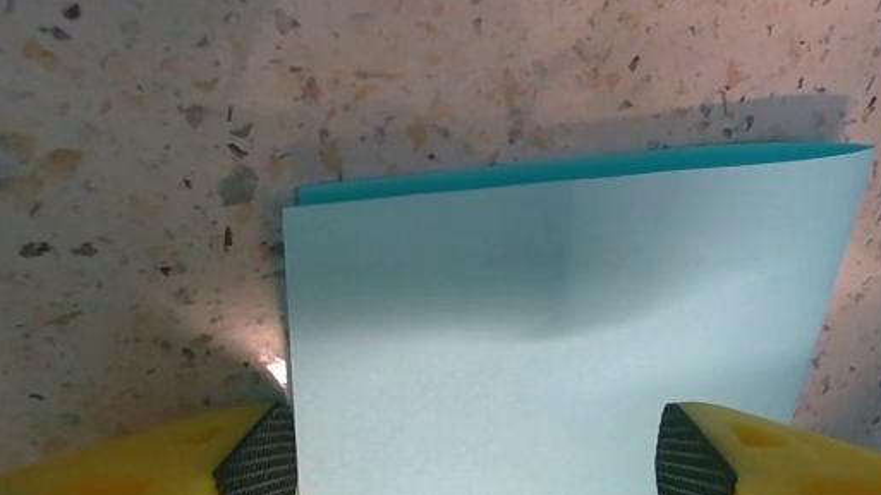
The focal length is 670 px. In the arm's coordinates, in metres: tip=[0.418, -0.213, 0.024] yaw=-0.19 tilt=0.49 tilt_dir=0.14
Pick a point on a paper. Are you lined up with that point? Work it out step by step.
Paper: at (493, 342)
Spot straight below the gripper: (442, 390)
Offset right in the picture ≈ 0.008 m
Offset up in the picture ≈ 0.006 m
Picture right, in the arm's axes = (cos(yaw), sin(yaw)) = (cos(-0.19), sin(-0.19)) = (0.982, -0.189)
Picture up, in the arm's axes = (-sin(yaw), cos(yaw)) = (0.189, 0.982)
Move = offset right · picture right + offset up · picture up = 0.008 · (0.982, -0.189) + 0.006 · (0.189, 0.982) = (0.009, 0.004) m
Target = tip + move = (0.418, -0.213) + (0.009, 0.004) = (0.427, -0.209) m
Distance to move = √(0.009² + 0.004²) = 0.010 m
Lined up (within 0.02 m)? 0.010 < 0.02, so yes
